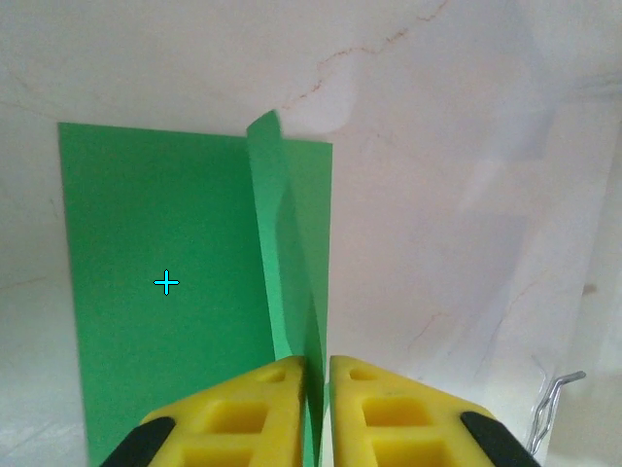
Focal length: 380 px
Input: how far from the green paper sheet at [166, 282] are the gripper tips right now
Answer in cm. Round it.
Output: 6
